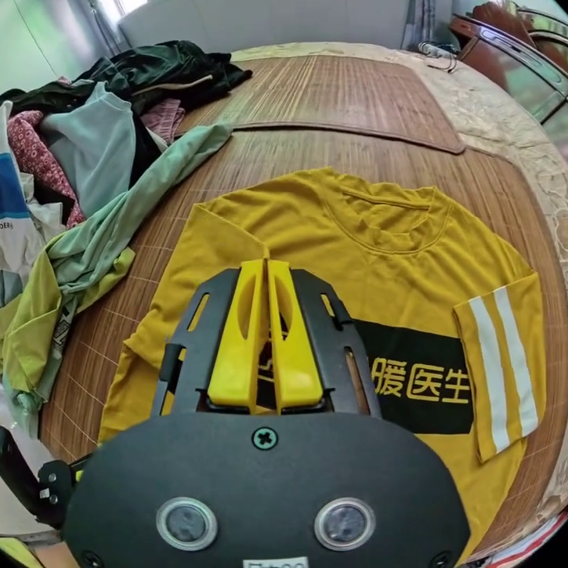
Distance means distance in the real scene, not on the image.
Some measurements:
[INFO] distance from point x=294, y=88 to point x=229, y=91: 21.1cm.
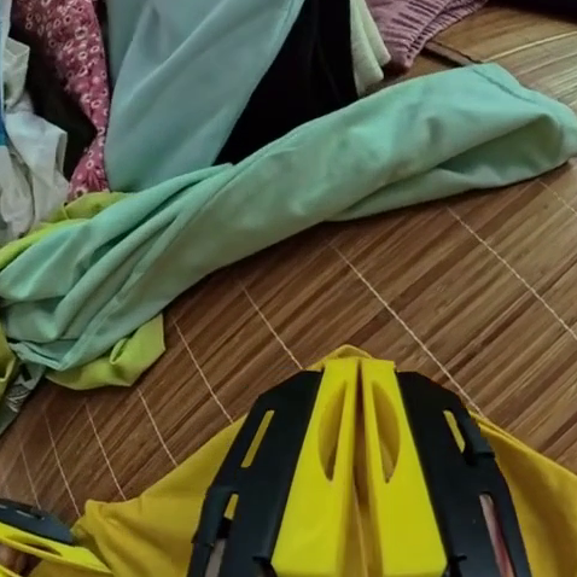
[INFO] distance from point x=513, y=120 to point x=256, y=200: 15.9cm.
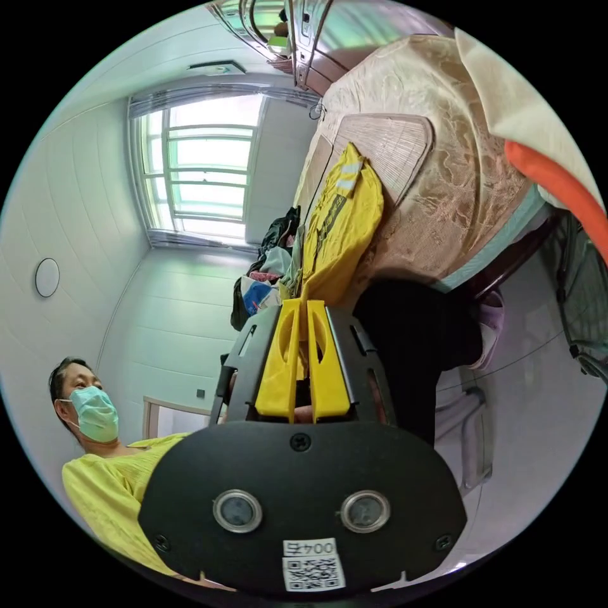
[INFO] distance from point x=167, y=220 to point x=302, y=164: 275.8cm.
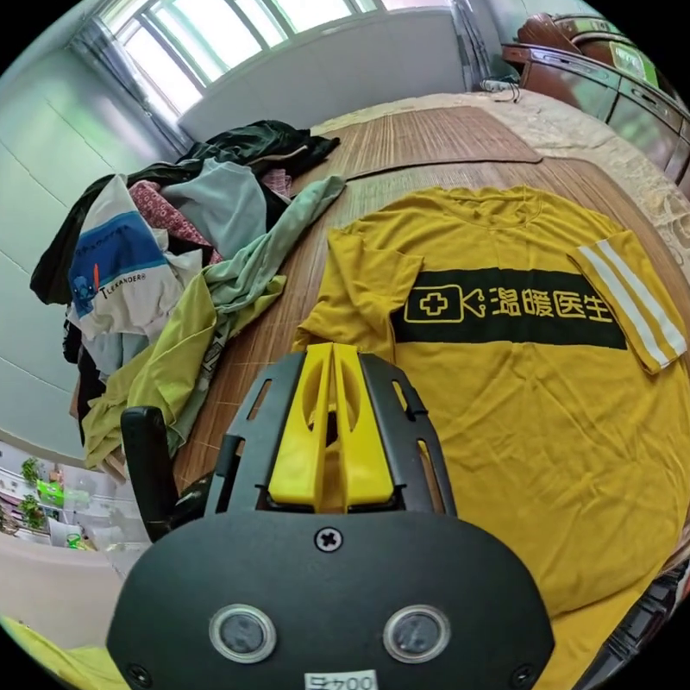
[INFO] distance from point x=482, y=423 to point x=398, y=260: 25.6cm.
